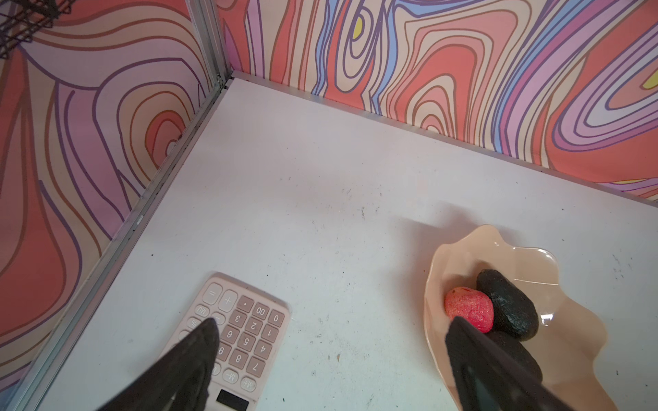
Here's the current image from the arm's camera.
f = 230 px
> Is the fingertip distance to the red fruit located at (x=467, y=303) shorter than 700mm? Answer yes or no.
Yes.
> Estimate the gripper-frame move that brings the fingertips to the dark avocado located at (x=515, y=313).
Right: 248mm, down: 174mm, forward: 147mm.
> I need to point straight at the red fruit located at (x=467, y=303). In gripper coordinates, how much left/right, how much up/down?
Right: 181mm, down: 158mm.
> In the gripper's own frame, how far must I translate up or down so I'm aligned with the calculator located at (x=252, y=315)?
Down: 165mm.
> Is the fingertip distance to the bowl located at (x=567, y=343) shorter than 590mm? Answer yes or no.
Yes.
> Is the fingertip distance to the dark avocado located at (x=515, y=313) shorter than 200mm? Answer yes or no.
No.
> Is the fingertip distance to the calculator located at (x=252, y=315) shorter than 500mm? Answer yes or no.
Yes.
